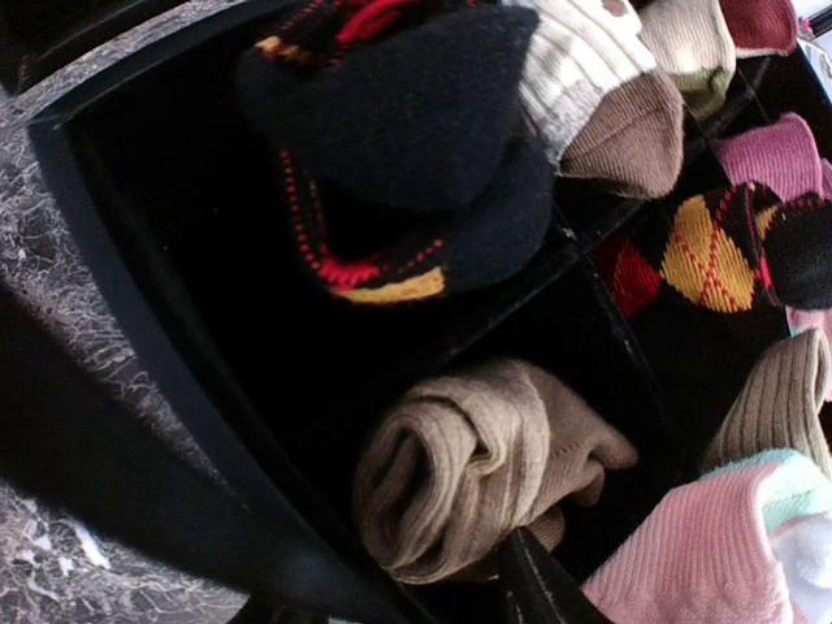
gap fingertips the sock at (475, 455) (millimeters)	29
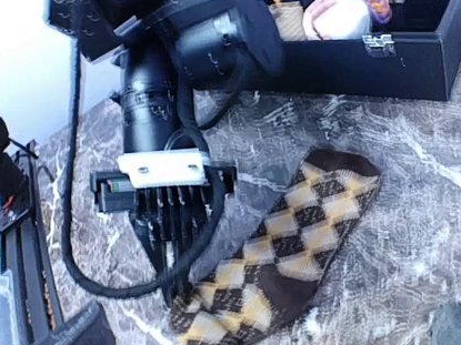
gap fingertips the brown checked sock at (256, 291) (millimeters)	178
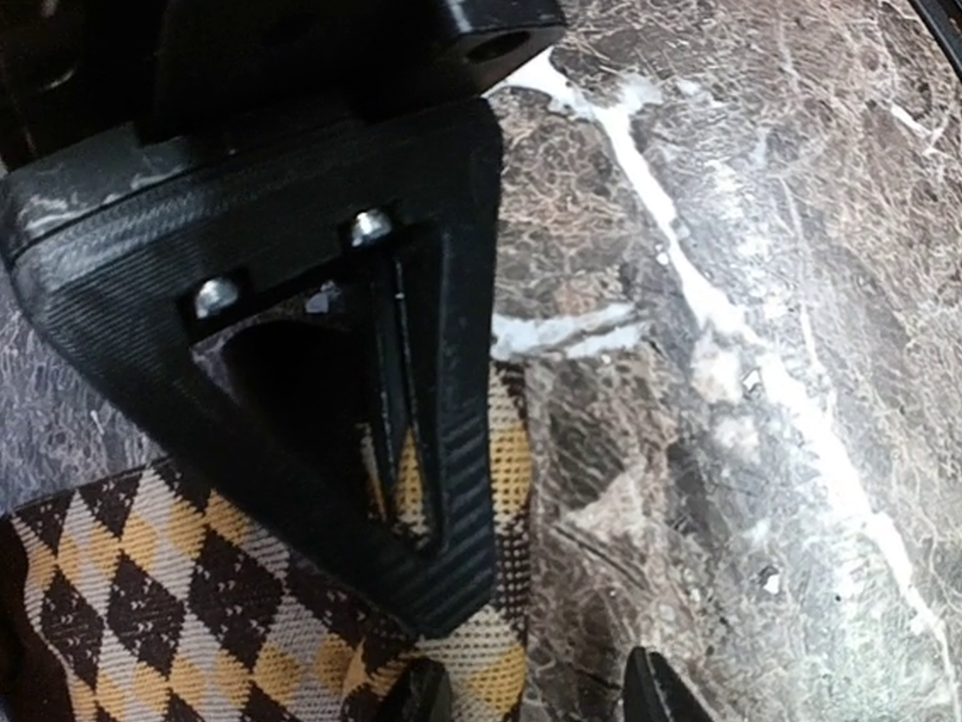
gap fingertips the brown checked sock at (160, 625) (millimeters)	96
